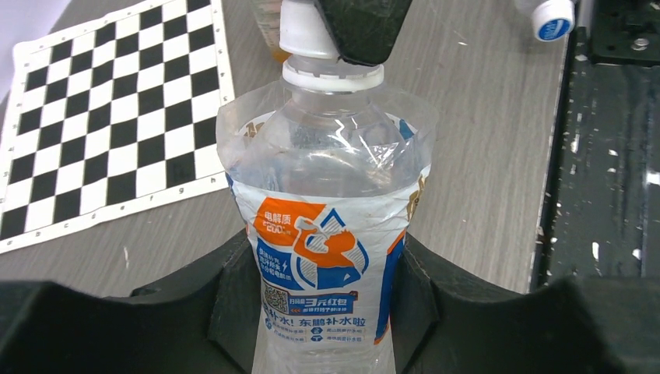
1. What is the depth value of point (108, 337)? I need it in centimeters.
4.7
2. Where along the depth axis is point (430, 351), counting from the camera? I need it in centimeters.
7.9
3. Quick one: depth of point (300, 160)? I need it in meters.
0.091
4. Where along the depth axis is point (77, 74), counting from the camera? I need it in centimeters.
46.8
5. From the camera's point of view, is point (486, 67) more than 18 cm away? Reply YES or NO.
YES.
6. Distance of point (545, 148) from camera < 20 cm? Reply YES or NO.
NO.
